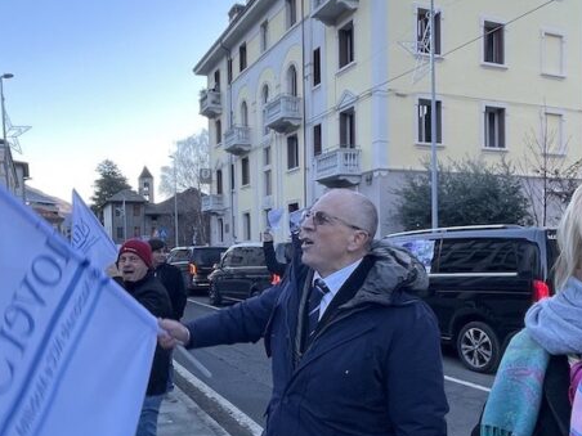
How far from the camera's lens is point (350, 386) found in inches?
78.6

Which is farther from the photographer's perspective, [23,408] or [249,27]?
[249,27]

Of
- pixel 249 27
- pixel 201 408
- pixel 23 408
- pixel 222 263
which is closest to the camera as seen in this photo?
pixel 23 408

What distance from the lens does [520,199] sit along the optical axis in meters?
22.0

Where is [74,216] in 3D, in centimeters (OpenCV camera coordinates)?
(-149, 0, 398)

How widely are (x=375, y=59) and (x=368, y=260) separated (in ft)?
74.3

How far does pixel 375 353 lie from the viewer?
2.01m

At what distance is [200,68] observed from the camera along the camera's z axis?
4190cm

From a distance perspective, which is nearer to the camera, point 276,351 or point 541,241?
point 276,351

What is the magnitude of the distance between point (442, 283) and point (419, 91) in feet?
53.7

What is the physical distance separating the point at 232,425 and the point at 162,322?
12.2 ft

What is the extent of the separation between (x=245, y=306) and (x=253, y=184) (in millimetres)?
31616

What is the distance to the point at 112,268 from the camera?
4132 millimetres

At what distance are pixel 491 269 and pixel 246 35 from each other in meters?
29.7

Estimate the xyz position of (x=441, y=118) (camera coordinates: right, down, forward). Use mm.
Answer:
(5730, -3758, 24382)

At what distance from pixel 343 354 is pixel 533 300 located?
21.2 feet

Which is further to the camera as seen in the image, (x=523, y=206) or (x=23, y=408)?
(x=523, y=206)

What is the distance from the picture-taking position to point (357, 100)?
24785mm

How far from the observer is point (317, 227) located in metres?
2.25

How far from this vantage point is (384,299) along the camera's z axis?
2.01m

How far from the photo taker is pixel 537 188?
25283 mm

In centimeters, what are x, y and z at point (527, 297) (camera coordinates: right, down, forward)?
(302, 106, 795)

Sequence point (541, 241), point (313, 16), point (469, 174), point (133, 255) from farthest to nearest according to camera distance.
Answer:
point (313, 16) > point (469, 174) > point (541, 241) > point (133, 255)
